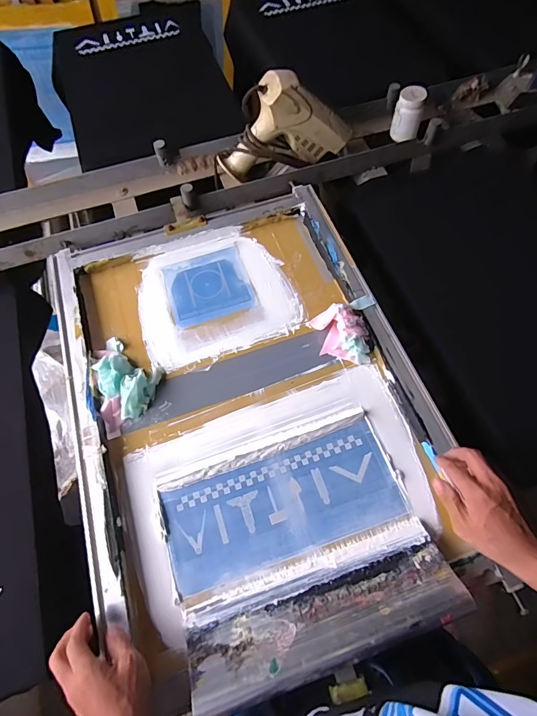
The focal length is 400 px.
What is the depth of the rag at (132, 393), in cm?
65.2
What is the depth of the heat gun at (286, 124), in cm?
82.0
